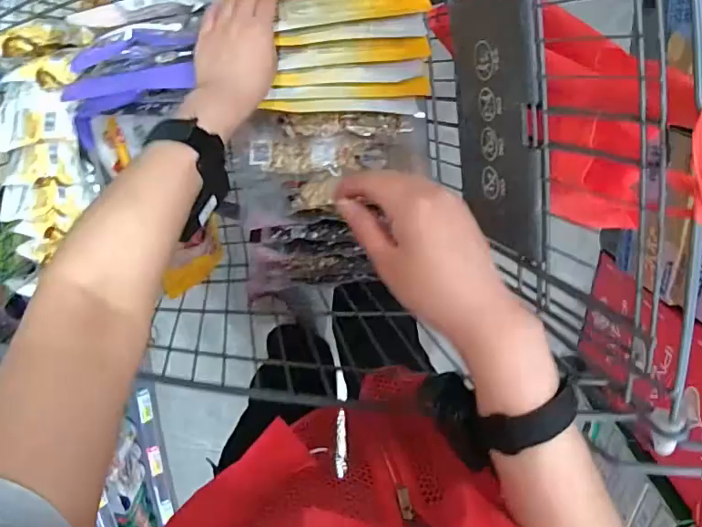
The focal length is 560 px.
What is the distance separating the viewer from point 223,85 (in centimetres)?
44.5

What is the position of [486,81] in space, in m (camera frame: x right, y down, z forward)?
(0.131, -0.177, 0.517)

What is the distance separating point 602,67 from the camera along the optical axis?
396 millimetres

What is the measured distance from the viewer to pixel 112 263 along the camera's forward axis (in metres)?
0.29

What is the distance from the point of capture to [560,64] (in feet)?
1.38

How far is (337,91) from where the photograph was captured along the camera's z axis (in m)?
0.63

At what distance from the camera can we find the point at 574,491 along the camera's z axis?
0.30 m

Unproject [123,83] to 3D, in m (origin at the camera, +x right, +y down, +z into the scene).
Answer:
(-0.251, -0.191, 0.554)

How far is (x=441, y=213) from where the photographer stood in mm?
320

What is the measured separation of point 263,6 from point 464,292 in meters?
0.33

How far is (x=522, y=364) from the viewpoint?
304mm

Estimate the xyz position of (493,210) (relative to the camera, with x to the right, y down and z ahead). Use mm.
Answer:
(146, -54, 564)

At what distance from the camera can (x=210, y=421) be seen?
1438mm
